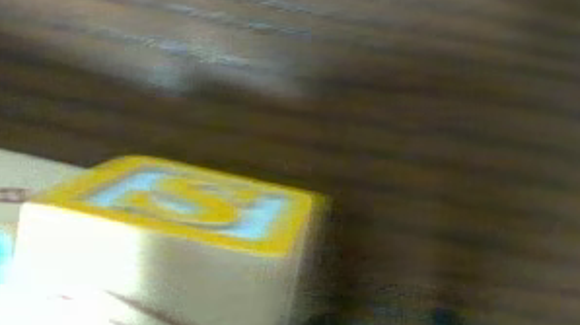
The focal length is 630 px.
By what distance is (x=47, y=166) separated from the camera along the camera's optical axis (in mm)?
101

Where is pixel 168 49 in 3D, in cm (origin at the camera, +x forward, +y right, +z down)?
(9.7, -1.8, -1.7)

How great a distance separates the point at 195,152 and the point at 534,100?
5.2 cm

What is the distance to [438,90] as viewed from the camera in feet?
0.303

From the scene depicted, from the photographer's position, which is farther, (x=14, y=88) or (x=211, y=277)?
(x=14, y=88)

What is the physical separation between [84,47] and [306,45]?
34 mm

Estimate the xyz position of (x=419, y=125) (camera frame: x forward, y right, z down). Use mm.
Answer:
(94, 20, -6)

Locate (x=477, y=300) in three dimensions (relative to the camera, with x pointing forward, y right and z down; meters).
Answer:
(0.097, 0.030, 0.022)

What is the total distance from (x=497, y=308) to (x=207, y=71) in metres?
0.058

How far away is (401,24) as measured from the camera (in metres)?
0.091

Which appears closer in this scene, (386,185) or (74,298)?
(74,298)

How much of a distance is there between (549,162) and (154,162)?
0.196 feet

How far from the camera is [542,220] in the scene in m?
0.093

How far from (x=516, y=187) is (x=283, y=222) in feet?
0.123

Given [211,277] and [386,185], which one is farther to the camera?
[386,185]

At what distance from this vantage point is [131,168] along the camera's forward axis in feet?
0.302

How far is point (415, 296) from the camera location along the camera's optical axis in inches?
3.88

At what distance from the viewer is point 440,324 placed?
0.098 meters

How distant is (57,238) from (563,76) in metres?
0.071

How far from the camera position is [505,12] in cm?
8.9

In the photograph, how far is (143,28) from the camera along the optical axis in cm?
9.7
